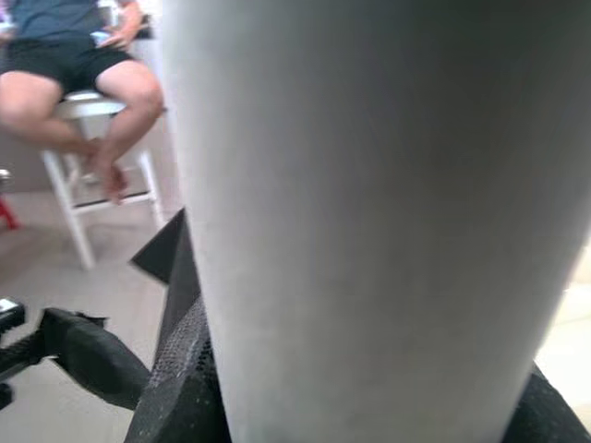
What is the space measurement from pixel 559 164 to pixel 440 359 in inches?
1.25

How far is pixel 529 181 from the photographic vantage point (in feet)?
0.150

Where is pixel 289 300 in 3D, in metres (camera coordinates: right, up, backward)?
(-0.001, -0.012, -0.054)

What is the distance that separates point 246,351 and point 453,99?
0.155 ft

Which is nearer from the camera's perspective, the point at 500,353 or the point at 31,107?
the point at 500,353

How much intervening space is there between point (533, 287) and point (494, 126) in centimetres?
2.6

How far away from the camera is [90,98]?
1.009 metres

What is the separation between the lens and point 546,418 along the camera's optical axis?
0.061 meters

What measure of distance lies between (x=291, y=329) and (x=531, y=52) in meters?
0.046

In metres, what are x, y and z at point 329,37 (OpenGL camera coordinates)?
(0.004, 0.020, -0.041)

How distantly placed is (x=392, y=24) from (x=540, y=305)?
0.046 meters

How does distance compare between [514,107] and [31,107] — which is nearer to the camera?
[514,107]

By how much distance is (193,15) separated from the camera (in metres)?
0.044

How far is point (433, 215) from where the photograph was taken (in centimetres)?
4.6

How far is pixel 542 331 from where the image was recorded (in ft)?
0.200

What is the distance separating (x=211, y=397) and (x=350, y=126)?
0.049 meters

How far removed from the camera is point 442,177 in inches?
1.75

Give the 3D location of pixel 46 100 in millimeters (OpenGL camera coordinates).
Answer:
(-632, 296, -945)

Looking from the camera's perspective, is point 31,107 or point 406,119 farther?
point 31,107

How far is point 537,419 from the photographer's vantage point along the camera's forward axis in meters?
0.062

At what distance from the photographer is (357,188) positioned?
4.6cm
